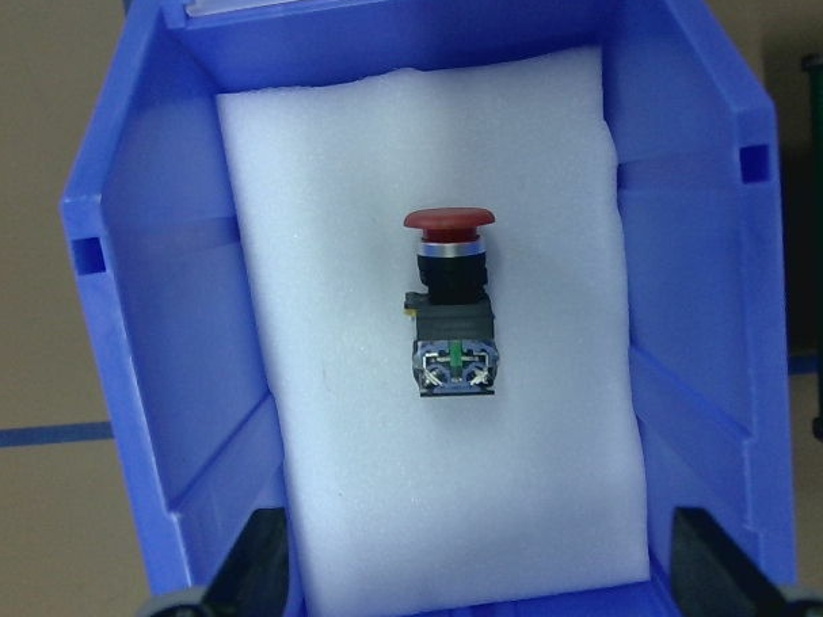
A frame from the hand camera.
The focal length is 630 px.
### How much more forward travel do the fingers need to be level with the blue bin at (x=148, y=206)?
approximately 5.7 centimetres

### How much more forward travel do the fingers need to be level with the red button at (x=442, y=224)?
approximately 9.8 centimetres

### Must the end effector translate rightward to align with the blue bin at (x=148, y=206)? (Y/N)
N

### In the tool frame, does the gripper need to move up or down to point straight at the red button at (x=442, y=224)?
up

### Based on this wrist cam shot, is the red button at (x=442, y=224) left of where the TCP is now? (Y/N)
Y

